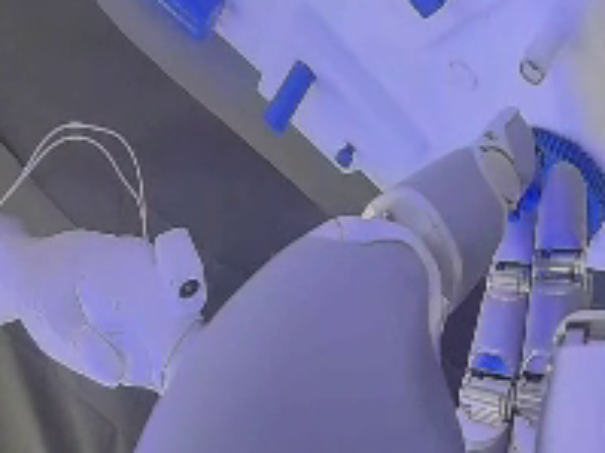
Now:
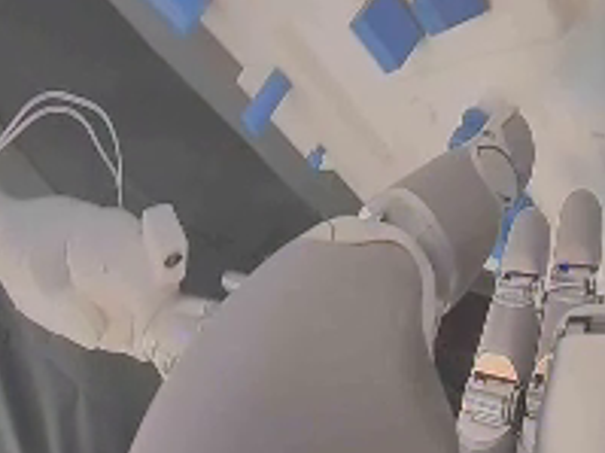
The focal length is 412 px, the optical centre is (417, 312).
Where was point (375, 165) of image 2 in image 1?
[408, 154]
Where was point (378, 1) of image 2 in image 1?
out of view
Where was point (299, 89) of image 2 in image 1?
[322, 80]
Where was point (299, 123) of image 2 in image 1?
[323, 120]
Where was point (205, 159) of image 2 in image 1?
[230, 188]
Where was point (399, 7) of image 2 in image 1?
out of view
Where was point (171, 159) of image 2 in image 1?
[197, 190]
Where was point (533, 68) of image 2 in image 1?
out of view
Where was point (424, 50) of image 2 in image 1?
out of view
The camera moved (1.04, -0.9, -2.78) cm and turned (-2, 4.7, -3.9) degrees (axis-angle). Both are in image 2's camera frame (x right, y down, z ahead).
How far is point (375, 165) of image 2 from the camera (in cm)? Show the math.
Match in image 1: (408, 154)
Lens distortion: too large to triangulate
Depth by eye ≈ 29.9 cm
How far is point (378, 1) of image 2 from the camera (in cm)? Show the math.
Match in image 1: out of view, so can't triangulate
Depth by eye ≈ 13.0 cm
